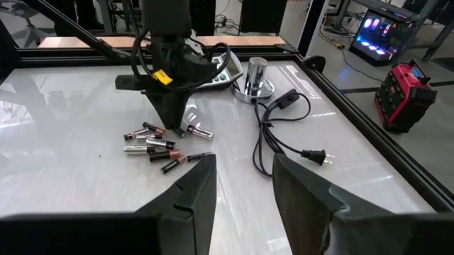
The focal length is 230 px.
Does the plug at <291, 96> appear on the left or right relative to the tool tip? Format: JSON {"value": "right"}
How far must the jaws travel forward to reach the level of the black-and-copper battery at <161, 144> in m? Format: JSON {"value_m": 0.249}
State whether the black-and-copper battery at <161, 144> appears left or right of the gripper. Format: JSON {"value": "left"}
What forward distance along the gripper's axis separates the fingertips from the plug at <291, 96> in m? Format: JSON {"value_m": 0.389}
